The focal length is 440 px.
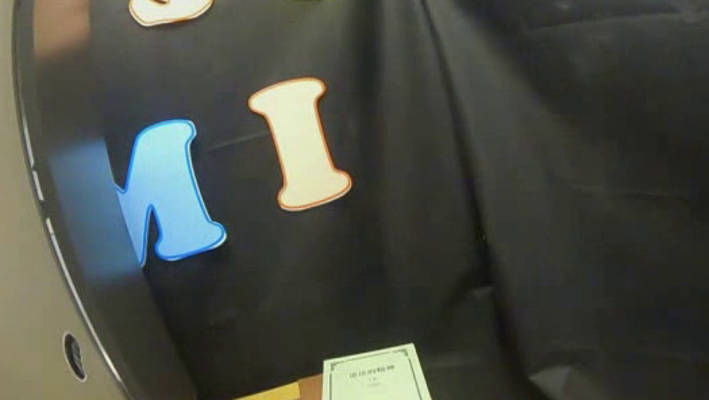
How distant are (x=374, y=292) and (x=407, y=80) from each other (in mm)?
533

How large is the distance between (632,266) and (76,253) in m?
0.824

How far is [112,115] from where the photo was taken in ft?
2.352

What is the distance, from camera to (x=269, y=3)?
87.3 cm

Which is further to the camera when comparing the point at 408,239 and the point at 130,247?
the point at 408,239

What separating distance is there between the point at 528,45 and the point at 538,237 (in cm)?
43.8

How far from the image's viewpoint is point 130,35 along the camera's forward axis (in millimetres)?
730

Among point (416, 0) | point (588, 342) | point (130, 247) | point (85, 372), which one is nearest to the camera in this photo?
point (85, 372)

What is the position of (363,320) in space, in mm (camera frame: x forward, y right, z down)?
(913, 18, 298)

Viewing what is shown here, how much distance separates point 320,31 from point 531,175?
57.4 centimetres

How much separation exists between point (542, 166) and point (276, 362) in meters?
0.706

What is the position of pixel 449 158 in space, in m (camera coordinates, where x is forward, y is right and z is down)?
(0.894, 0.197, -0.100)

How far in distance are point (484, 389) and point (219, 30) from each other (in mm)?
1074

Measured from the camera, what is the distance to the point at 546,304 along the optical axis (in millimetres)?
787

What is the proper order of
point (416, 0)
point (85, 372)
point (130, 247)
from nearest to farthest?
point (85, 372) < point (130, 247) < point (416, 0)

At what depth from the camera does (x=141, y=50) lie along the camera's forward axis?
743mm

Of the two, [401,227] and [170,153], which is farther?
[401,227]

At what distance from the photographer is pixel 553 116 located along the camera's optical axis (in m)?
0.754

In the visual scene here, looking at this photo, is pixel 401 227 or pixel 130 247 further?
pixel 401 227

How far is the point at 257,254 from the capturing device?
2.745 feet

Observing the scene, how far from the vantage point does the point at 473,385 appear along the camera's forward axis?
0.889m

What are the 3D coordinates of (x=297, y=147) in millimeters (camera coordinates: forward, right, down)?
(878, -116, -122)

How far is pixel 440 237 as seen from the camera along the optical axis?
903 mm
